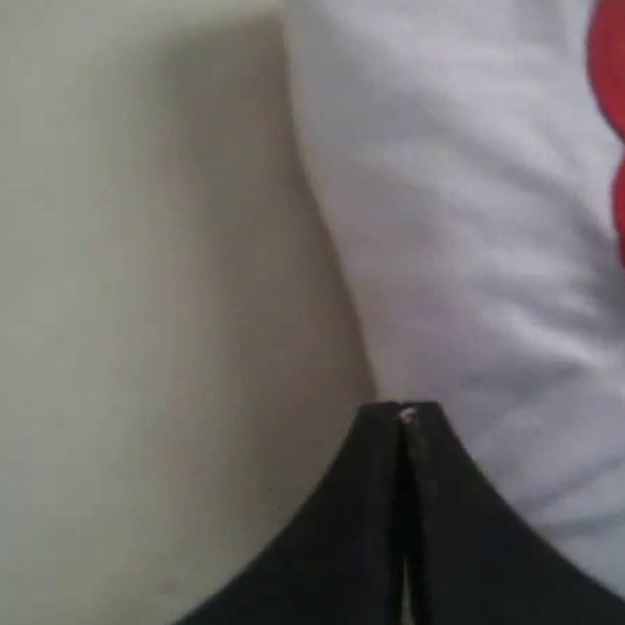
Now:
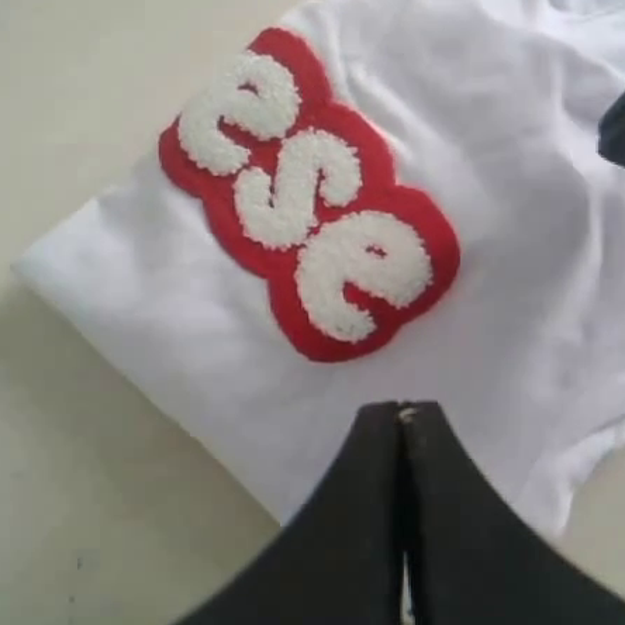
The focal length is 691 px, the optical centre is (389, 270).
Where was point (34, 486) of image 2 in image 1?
out of view
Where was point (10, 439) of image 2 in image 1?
out of view
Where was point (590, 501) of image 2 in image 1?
out of view
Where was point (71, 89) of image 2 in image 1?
out of view
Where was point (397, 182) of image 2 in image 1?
hidden
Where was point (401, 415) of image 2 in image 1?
on the gripper
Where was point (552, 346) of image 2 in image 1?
out of view
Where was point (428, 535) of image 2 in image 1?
on the gripper
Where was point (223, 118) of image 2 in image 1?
out of view
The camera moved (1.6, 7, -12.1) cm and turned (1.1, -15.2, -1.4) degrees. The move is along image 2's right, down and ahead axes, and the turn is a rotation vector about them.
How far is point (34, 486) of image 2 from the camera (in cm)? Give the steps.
Same point in image 1: out of view, so can't triangulate
Depth ≈ 26.2 cm
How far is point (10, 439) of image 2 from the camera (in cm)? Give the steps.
Same point in image 1: out of view, so can't triangulate
Depth ≈ 26.5 cm
